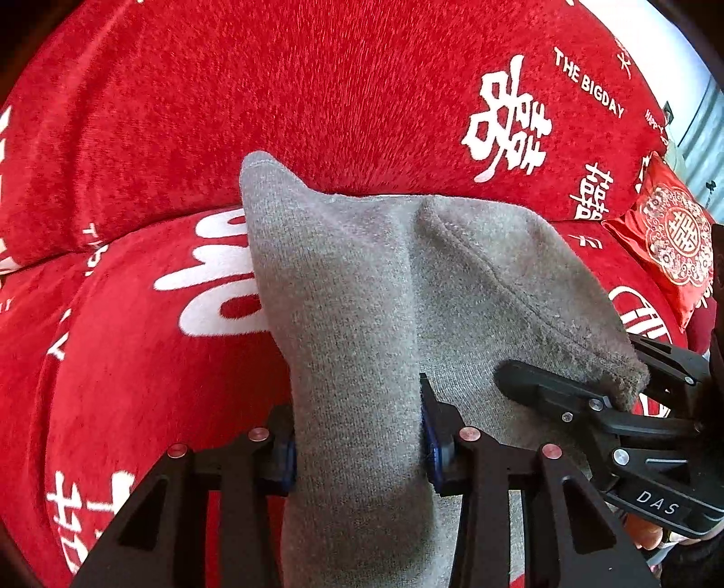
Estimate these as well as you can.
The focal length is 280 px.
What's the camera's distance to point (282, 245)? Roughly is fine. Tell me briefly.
About 110 millimetres from the camera.
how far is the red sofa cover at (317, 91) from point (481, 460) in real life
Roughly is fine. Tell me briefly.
About 302 millimetres.
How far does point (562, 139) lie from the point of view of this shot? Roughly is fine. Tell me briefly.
Point (562, 139) sits about 331 millimetres away.
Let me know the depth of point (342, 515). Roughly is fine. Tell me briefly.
63 millimetres from the camera.
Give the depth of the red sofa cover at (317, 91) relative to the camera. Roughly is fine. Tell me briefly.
Looks like 209 millimetres.
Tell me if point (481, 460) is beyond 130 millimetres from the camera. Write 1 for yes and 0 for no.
0
